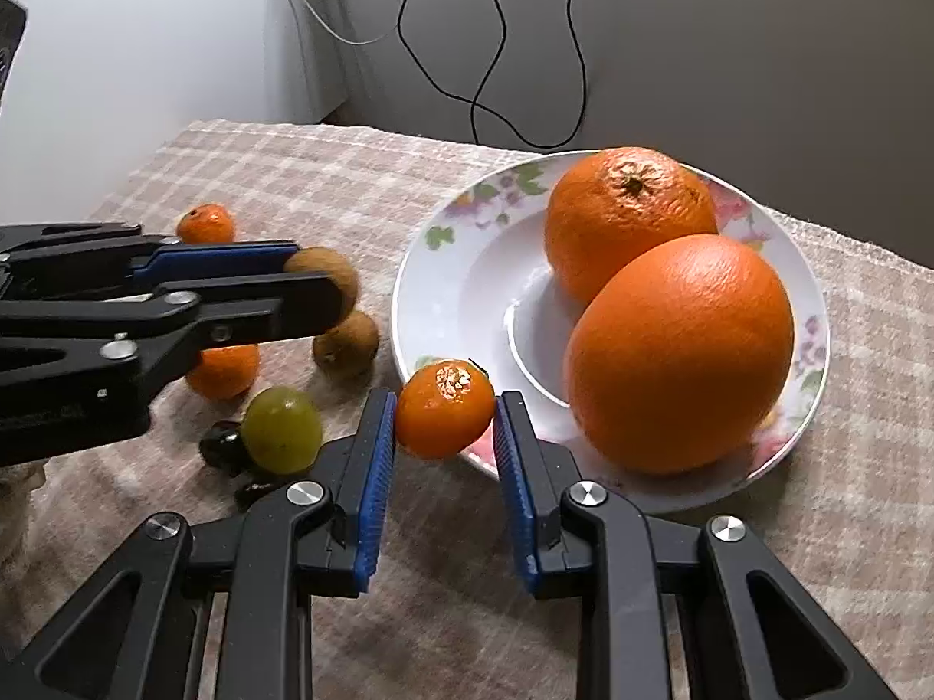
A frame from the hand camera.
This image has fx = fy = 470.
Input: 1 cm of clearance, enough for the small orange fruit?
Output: no
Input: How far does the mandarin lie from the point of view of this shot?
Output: around 19 cm
